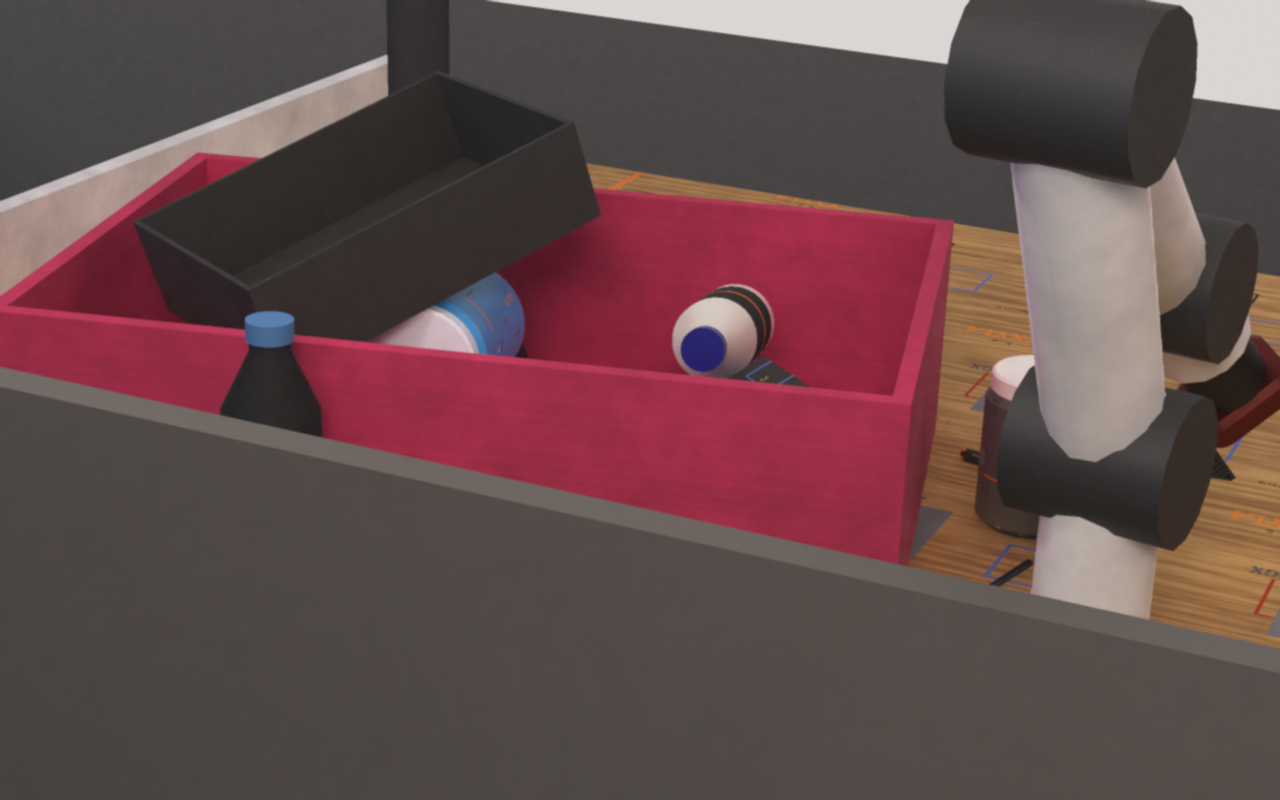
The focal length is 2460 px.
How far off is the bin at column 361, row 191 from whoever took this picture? Estimated at 1.81 meters.
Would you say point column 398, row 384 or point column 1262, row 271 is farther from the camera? Point column 1262, row 271 is the more distant one.
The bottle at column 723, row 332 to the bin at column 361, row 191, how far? Looks like 0.32 meters.
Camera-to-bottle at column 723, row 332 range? About 1.67 meters from the camera.
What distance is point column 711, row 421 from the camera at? It's about 1.52 meters away.
